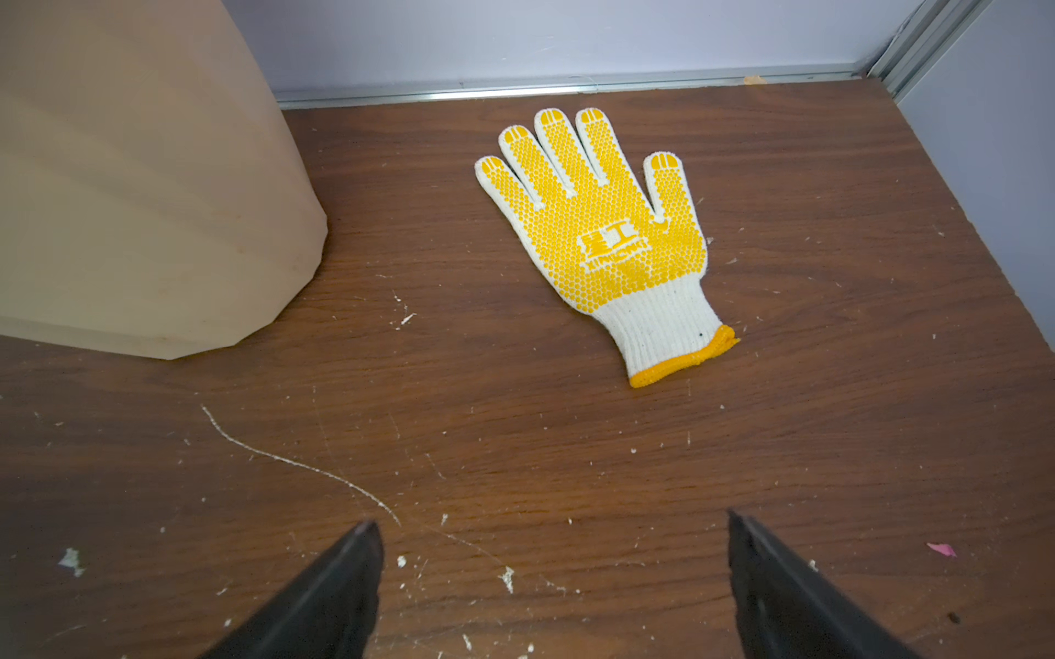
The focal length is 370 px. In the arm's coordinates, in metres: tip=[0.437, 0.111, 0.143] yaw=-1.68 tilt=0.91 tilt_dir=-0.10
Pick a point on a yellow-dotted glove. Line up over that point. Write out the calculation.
Yellow-dotted glove: pixel (617, 250)
Going straight down, the gripper lands at: (548, 530)
Gap right in the picture: about 0.049 m
Gap up in the picture: about 0.166 m
Picture right, in the arm's axes = (cos(yaw), sin(yaw)) = (cos(-1.68), sin(-1.68)) = (-0.109, -0.994)
Picture up, in the arm's axes = (-sin(yaw), cos(yaw)) = (0.994, -0.109)
Move = gap right * picture right + gap up * picture up = 0.049 * (-0.109, -0.994) + 0.166 * (0.994, -0.109) = (0.160, -0.067) m
Target = tip + move = (0.437, 0.111) + (0.160, -0.067) = (0.597, 0.044) m
Distance to move = sqrt(0.160^2 + (-0.067)^2) = 0.173 m
Lined up before the move (within 0.02 m)? 0.173 >= 0.02, so no
